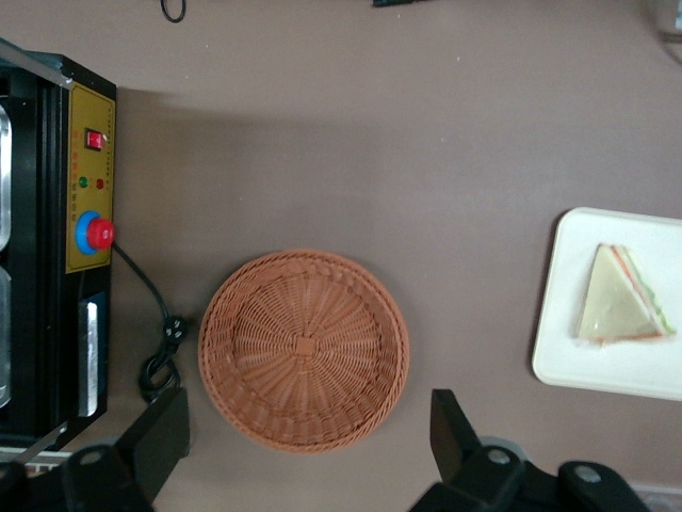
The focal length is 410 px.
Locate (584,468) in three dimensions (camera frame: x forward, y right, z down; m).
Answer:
(0.097, 0.057, 0.049)

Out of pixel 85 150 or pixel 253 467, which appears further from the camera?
pixel 253 467

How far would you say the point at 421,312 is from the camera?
61.9 centimetres

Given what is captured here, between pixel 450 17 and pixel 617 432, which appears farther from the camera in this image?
pixel 617 432

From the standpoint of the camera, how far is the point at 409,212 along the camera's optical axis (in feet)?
1.98

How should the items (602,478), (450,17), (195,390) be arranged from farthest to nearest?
(195,390) > (450,17) > (602,478)

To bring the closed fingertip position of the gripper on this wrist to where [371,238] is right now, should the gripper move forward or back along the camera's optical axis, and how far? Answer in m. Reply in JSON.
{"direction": "forward", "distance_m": 0.443}

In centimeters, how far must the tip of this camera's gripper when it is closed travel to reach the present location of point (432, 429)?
4.7

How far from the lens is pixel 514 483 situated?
0.310 ft

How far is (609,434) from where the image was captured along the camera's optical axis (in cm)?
63.8

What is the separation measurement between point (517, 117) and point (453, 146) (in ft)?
0.32

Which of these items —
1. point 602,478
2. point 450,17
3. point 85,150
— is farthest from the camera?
point 450,17

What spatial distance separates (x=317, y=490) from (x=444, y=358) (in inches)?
11.52

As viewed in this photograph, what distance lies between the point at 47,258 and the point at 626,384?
816mm

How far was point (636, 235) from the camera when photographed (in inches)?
23.63

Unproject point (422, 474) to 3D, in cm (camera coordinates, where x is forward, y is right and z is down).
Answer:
(64.9, 12.4, 33.5)

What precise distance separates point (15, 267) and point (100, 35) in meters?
0.34

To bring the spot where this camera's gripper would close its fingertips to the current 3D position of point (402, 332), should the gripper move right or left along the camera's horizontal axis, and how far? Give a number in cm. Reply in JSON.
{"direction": "right", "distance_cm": 9.2}

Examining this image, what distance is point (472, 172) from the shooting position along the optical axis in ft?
1.95

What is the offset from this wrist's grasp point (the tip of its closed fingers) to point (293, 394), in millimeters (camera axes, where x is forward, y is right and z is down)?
(456, -63, 146)

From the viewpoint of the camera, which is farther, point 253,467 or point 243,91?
point 253,467

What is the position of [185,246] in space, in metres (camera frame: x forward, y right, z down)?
(0.610, -0.234, -0.022)

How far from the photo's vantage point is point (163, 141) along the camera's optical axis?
593 mm

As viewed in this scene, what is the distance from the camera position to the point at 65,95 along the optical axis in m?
0.48

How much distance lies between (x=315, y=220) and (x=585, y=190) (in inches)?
15.49

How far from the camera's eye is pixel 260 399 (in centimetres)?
62.0

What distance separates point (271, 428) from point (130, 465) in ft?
1.74
